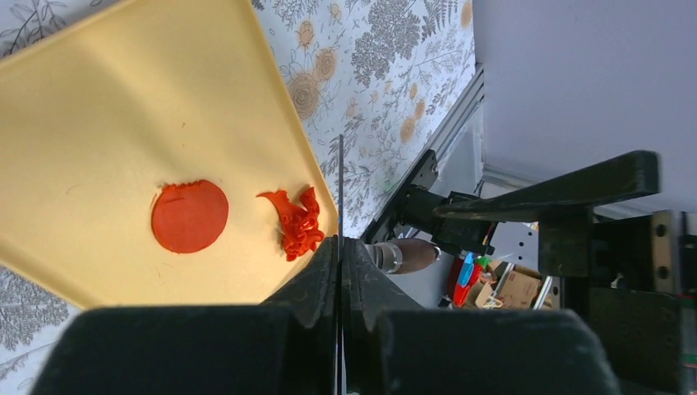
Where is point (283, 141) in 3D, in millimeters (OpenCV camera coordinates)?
(-64, -57, 337)

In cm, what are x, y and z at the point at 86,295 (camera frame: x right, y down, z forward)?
(-18.2, 6.5, 24.1)

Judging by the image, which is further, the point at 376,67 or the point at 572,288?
the point at 376,67

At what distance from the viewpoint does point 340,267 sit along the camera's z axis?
0.105 m

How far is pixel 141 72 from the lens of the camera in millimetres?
225

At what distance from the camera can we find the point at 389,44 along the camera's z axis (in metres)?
0.424

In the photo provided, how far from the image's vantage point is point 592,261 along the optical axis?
203 millimetres

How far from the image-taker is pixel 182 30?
236 mm

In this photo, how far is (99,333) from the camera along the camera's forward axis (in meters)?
0.032

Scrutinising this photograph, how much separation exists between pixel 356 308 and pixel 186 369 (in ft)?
0.156

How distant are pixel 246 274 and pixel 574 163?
69.3 centimetres

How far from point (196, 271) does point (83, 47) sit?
0.608 ft

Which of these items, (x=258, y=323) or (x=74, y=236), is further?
(x=74, y=236)

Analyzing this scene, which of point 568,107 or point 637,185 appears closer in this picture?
point 637,185

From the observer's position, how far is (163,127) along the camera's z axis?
0.809 ft

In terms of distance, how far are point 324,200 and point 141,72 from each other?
0.745ft

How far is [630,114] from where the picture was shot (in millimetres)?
580
